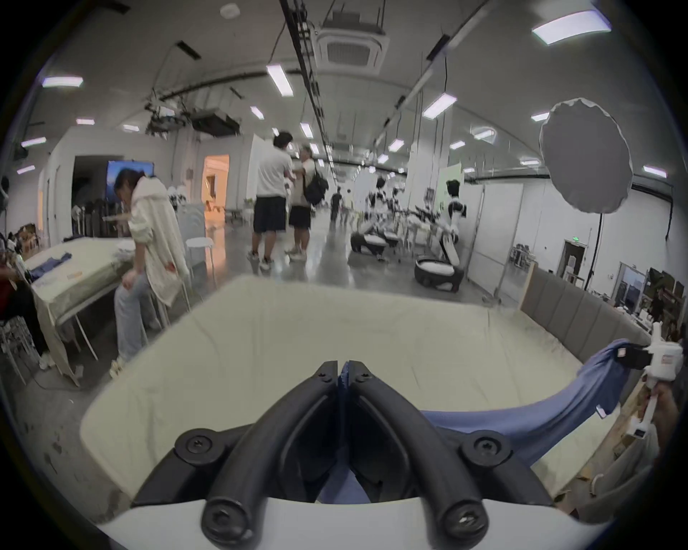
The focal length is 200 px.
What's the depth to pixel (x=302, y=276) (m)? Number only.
2.522
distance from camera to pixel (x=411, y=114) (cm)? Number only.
543.2
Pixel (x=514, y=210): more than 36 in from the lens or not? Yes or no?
Yes
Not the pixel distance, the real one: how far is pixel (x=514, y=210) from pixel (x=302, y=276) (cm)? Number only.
315.5
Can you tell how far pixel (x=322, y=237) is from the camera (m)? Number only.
5.261
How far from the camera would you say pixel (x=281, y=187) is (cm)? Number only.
224.2
